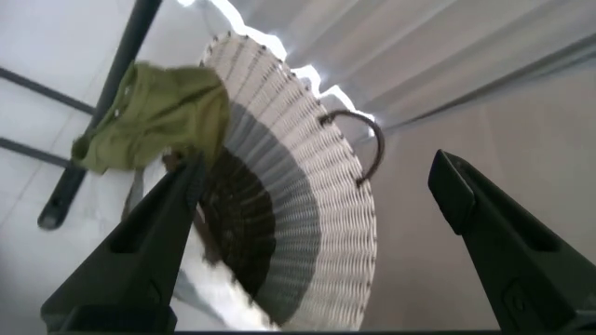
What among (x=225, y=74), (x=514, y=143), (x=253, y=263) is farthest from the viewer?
(x=514, y=143)

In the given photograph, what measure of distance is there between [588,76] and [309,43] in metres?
0.845

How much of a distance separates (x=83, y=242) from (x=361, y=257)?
0.580 meters

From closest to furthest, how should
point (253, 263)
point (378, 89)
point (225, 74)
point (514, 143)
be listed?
point (225, 74)
point (253, 263)
point (514, 143)
point (378, 89)

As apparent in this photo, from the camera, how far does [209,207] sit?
2.583 ft

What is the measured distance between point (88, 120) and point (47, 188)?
0.183 m

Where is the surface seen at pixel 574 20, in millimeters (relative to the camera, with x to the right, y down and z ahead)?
(836, -440, 890)

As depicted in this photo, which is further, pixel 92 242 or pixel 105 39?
pixel 105 39

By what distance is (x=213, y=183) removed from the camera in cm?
78.8

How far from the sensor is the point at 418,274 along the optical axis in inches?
36.10

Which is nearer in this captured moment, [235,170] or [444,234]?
[235,170]

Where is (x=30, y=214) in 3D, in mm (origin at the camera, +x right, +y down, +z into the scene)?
(-530, 93, 599)

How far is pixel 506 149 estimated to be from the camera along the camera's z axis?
899 mm

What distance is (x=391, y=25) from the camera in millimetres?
1009

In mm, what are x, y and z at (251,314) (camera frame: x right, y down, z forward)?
(-53, 182, 371)

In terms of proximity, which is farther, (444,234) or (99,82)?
(444,234)

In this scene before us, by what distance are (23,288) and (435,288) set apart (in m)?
0.977

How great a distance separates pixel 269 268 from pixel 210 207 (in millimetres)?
227

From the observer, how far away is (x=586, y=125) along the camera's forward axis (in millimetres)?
787

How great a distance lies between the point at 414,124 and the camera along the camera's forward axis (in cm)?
117.2

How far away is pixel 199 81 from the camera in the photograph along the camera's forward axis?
13.96 inches

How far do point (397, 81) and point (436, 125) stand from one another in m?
0.250

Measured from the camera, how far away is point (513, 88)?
96.6cm
